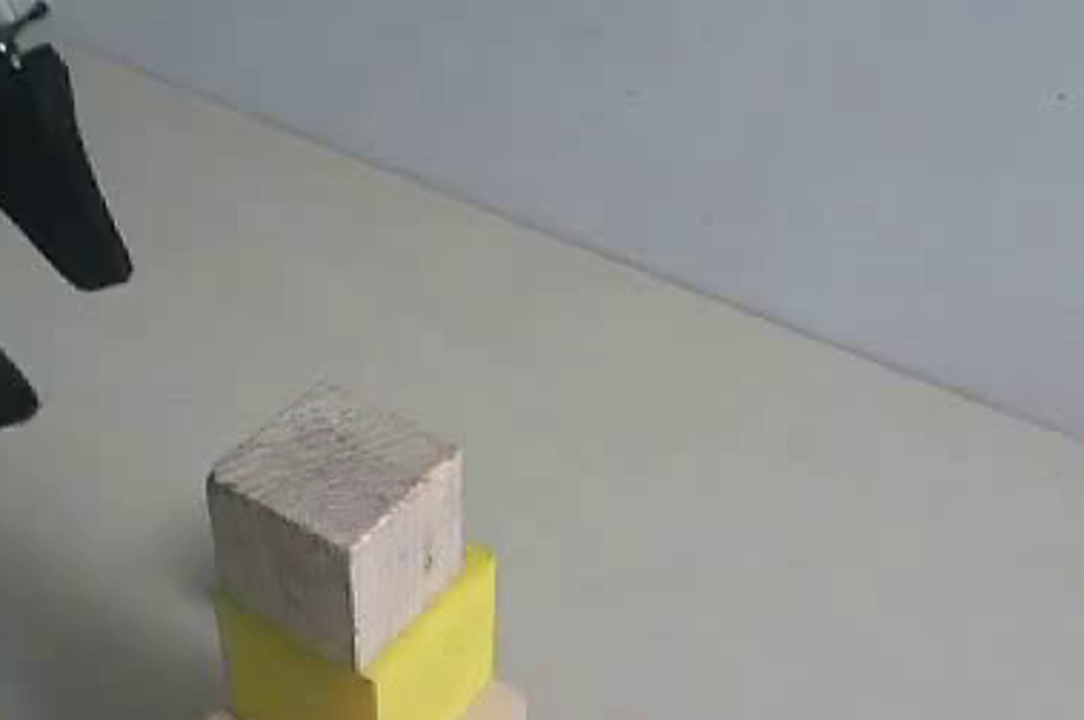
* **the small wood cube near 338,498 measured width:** 71 mm
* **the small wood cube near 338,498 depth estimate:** 371 mm
